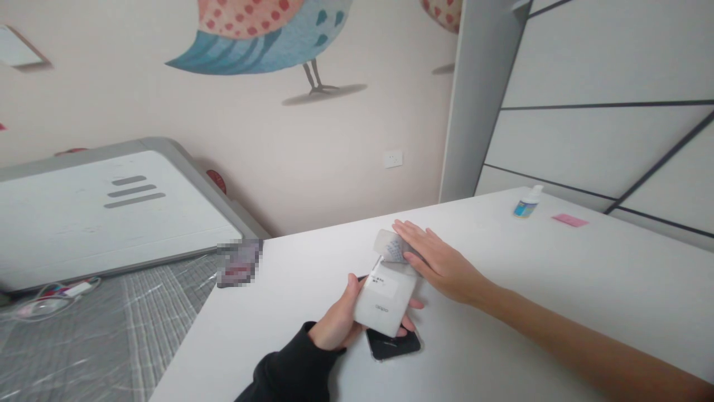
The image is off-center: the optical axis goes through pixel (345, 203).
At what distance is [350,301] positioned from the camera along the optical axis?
212mm

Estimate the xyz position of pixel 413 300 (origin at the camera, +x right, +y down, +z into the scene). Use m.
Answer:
(0.095, 0.181, 0.248)

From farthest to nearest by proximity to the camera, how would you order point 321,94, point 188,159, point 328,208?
point 328,208, point 321,94, point 188,159

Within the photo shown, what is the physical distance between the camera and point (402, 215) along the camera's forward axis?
1.654 ft

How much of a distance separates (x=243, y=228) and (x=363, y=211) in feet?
1.898

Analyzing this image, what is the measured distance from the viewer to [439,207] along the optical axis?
51.4cm

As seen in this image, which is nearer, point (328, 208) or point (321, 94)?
point (321, 94)

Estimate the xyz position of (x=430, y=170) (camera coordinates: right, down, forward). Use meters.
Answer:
(0.428, -0.221, 0.892)

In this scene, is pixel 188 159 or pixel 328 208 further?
pixel 328 208

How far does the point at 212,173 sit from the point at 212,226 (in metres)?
0.290

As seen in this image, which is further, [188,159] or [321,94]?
[321,94]

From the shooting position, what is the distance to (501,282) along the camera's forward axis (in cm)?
38.6

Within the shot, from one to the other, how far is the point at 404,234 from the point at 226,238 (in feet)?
2.578

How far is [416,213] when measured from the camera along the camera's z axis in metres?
0.500

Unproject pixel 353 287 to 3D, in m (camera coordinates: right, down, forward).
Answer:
(0.009, 0.136, 0.217)

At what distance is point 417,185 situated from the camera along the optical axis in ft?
3.035

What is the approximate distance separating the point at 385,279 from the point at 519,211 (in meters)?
0.398

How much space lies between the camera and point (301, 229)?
975 millimetres

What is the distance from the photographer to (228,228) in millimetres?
741

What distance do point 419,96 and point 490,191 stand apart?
578 millimetres

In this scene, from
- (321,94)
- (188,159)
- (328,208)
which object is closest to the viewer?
(188,159)

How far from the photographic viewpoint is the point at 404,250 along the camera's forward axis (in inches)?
10.66

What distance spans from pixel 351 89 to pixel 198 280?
107.6 centimetres
